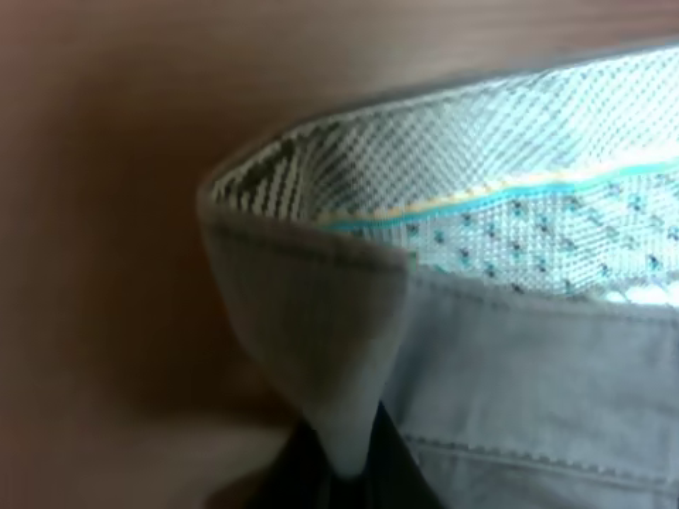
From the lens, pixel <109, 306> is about 3.8 inches away.
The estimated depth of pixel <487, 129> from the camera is 4.0 inches.
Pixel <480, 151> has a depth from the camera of 4.0 inches.
